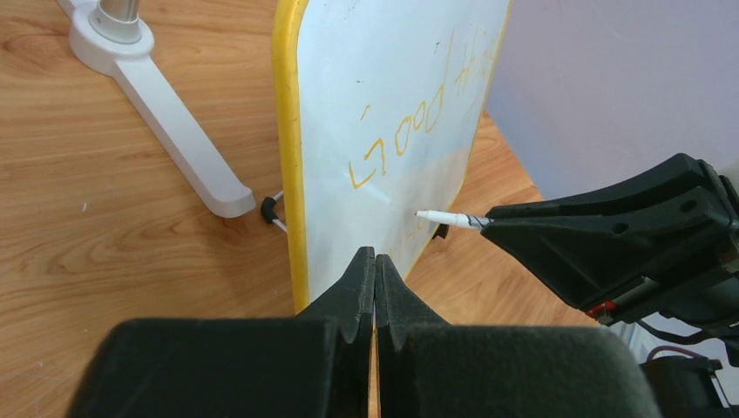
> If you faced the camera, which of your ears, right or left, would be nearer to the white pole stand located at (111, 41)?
Right
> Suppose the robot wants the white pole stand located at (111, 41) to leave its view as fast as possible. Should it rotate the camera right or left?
Right
